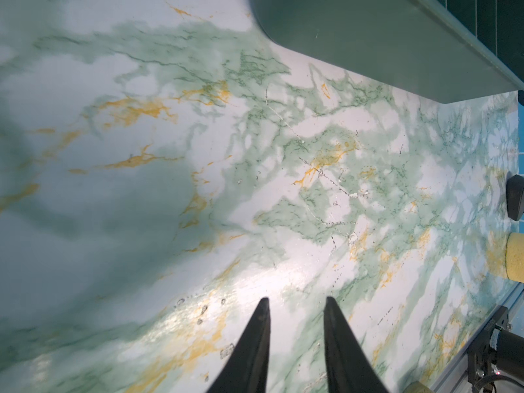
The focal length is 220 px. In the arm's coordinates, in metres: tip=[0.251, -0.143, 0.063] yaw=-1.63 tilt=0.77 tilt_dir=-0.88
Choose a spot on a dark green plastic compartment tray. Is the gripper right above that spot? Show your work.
Dark green plastic compartment tray: pixel (451, 51)
Spot straight below the gripper: (243, 271)
Gap right in the image ~ 0.115 m
Gap up in the image ~ 0.134 m
Image right, in the arm's axes = (cos(yaw), sin(yaw)) = (cos(-1.63), sin(-1.63)) = (-0.059, -0.998)
Image up, in the arm's axes = (-sin(yaw), cos(yaw)) = (0.998, -0.059)
Move = gap right * image right + gap up * image up = 0.115 * (-0.059, -0.998) + 0.134 * (0.998, -0.059) = (0.127, -0.123) m
Goal = tip + move = (0.251, -0.143) + (0.127, -0.123) = (0.378, -0.266) m
Length of the move = sqrt(0.127**2 + (-0.123)**2) = 0.177 m
Lined up (within 0.02 m)? 0.177 >= 0.02, so no
